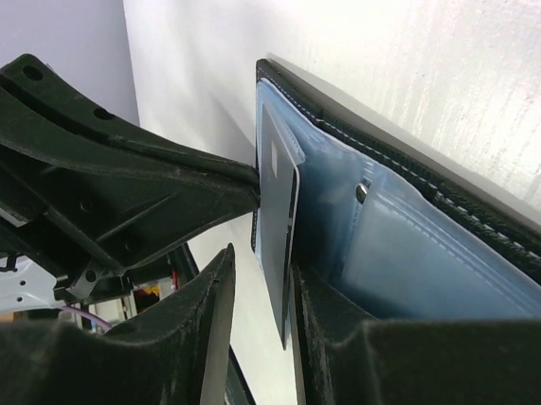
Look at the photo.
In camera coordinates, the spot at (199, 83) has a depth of 10.0 in.
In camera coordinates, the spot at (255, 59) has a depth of 6.5 in.
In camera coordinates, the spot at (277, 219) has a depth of 5.6 in.
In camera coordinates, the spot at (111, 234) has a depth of 6.9 in.
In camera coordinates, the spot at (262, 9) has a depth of 5.9 in.
